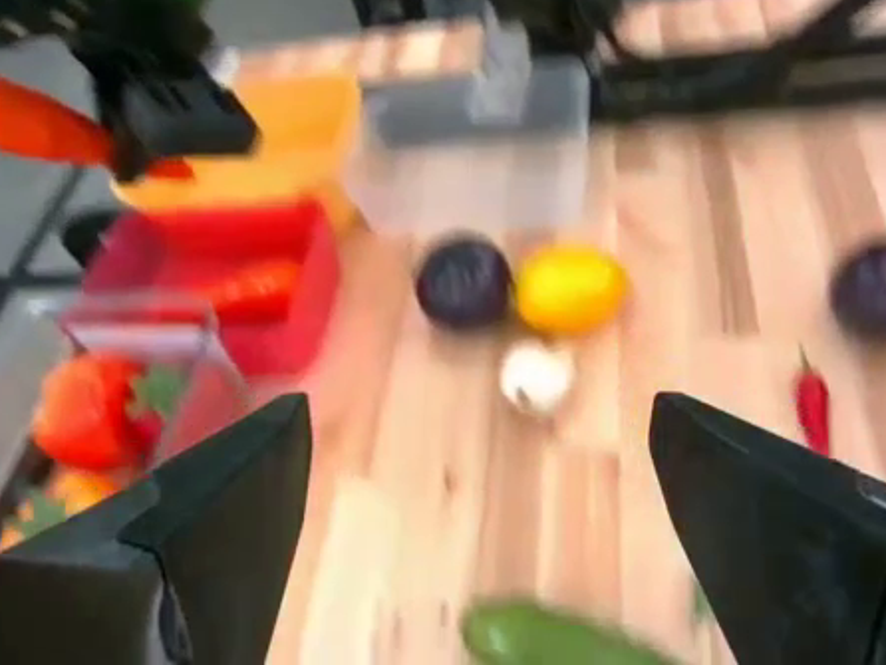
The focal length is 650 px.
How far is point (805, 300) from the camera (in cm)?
41.3
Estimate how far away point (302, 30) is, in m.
2.44
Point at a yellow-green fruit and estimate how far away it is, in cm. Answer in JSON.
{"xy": [571, 278], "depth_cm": 41.2}
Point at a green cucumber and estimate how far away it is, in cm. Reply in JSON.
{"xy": [519, 634], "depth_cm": 30.4}
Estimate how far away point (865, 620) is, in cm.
6.2
